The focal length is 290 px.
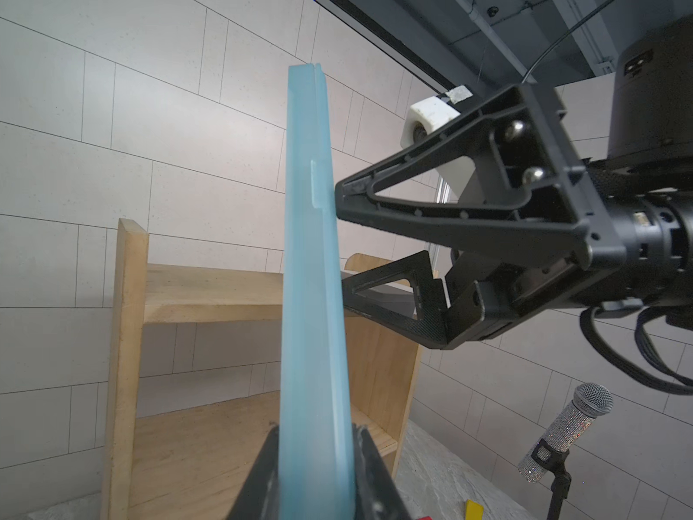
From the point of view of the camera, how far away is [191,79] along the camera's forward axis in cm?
49.1

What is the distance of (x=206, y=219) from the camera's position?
0.547 meters

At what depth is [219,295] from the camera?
268 mm

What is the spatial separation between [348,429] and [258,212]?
1.897 ft

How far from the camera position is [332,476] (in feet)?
0.249

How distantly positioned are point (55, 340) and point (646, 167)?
69.8cm

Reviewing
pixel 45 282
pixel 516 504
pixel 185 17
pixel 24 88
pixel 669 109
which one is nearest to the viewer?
pixel 669 109

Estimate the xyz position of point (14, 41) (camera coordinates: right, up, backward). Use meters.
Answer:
(-0.441, 0.273, -0.362)

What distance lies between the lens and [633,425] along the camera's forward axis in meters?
0.624

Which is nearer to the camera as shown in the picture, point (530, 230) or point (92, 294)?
point (530, 230)

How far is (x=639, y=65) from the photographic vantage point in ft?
0.539

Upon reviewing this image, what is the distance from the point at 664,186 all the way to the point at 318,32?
0.639 metres

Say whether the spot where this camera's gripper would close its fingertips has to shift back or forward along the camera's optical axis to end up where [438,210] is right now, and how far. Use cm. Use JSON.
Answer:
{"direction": "forward", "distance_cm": 3.0}

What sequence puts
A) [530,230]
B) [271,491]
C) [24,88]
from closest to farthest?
[271,491] < [530,230] < [24,88]

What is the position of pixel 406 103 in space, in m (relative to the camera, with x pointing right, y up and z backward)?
(0.155, 0.390, -0.816)

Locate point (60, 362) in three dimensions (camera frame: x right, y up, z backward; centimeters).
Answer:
(-47.3, -15.8, -43.5)

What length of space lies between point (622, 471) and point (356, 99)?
93.6 centimetres

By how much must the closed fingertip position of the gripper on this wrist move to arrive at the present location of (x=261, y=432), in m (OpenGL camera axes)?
(-0.118, -0.182, -0.315)

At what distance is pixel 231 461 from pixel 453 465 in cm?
62.7

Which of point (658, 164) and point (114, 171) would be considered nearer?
point (658, 164)

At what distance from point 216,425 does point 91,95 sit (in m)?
0.496

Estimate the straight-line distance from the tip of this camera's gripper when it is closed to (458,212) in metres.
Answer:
0.093

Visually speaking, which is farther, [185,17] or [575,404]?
[575,404]

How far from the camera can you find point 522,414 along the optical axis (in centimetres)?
75.6

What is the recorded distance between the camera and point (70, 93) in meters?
0.402

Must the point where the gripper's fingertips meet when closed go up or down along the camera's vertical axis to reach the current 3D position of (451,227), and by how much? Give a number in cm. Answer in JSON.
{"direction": "up", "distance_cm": 6.6}

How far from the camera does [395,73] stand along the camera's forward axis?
77.1 centimetres
